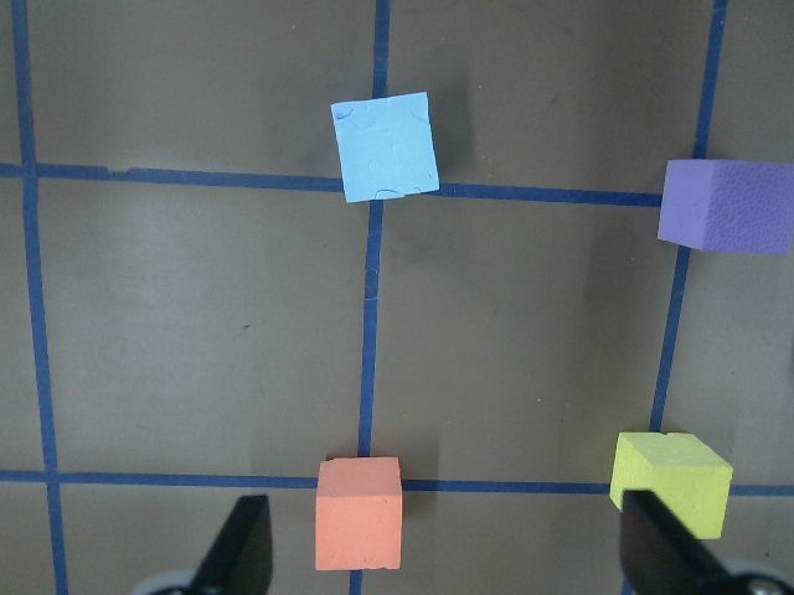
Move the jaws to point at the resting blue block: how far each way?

Left 21 mm, then up 134 mm

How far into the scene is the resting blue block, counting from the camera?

352 mm

